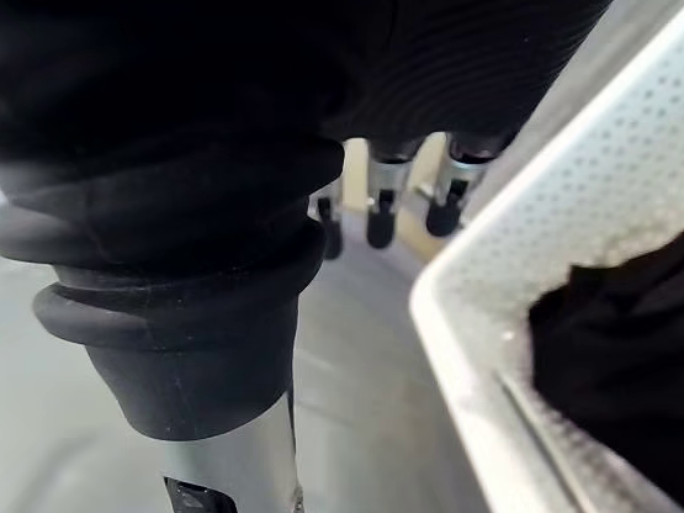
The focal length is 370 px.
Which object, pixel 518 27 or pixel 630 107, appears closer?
pixel 518 27

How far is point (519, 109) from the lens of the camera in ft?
0.254

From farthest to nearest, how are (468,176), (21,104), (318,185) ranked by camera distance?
1. (468,176)
2. (318,185)
3. (21,104)

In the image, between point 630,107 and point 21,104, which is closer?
point 21,104

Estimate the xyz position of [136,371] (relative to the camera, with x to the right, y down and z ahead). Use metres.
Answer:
(-0.033, 0.019, 0.059)

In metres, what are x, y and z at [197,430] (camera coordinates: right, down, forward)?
(-0.026, 0.032, 0.067)

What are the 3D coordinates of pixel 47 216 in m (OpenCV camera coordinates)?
(-0.038, -0.005, 0.048)

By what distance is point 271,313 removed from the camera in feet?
0.200

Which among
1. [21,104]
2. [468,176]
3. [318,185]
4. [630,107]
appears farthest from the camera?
[630,107]

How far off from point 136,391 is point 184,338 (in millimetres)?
16

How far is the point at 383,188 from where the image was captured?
16.6 centimetres

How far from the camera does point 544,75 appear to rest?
72 mm

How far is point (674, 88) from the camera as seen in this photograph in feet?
0.749

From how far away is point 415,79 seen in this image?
0.069 m

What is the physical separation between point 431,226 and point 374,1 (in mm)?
121

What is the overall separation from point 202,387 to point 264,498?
0.040m

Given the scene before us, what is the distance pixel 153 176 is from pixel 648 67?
0.287 m

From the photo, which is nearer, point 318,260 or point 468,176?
point 318,260

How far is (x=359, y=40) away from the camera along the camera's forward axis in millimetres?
57

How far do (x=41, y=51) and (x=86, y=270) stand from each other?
0.027 meters

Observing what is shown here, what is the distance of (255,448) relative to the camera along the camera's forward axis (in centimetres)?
7.5

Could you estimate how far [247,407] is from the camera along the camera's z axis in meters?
0.069
